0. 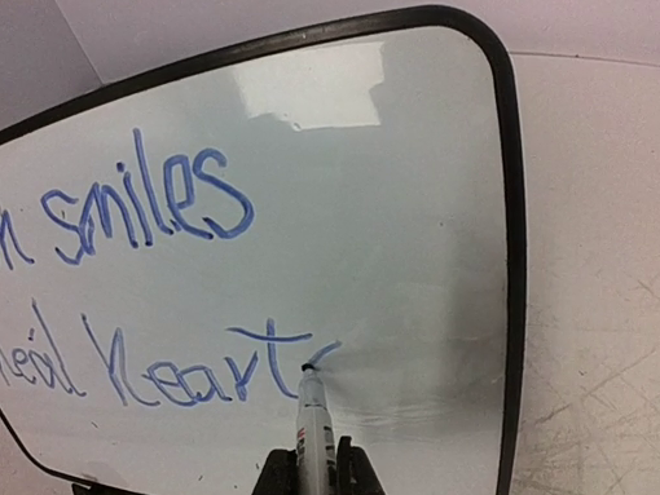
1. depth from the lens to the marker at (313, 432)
10.4 cm
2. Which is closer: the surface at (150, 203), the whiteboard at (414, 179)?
the whiteboard at (414, 179)
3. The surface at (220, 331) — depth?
15.4 cm
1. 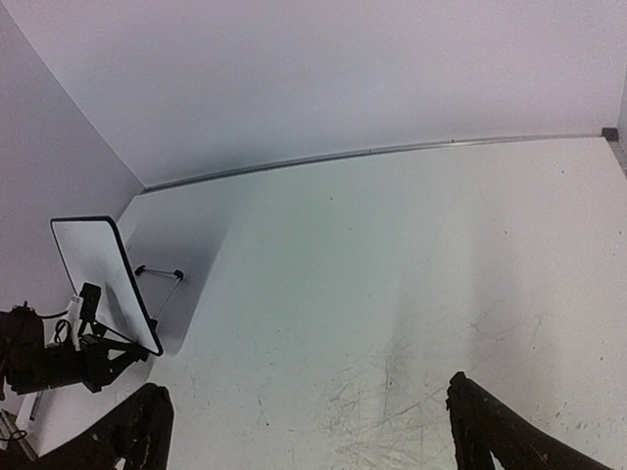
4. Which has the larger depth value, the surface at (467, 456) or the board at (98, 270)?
the board at (98, 270)
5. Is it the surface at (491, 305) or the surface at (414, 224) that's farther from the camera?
the surface at (414, 224)
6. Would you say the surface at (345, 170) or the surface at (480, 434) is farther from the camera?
the surface at (345, 170)
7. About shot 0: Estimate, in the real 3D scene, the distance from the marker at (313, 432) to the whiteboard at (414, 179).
7.2 cm
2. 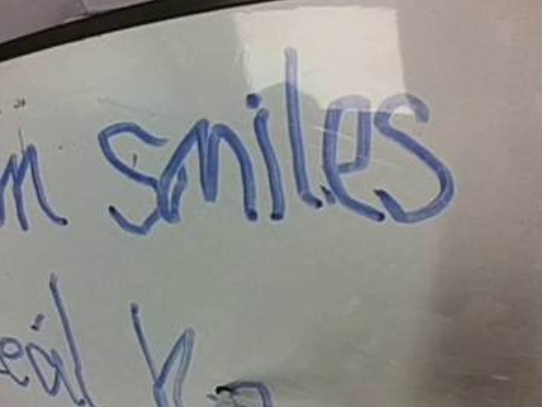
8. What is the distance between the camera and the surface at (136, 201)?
13.9 cm
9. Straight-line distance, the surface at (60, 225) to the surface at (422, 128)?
10.8 cm
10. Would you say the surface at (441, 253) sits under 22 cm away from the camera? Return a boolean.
true
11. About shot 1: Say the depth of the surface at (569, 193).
35.7 cm
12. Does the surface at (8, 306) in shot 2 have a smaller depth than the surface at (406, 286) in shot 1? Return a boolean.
true
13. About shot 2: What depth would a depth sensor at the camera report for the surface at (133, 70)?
12.6 cm
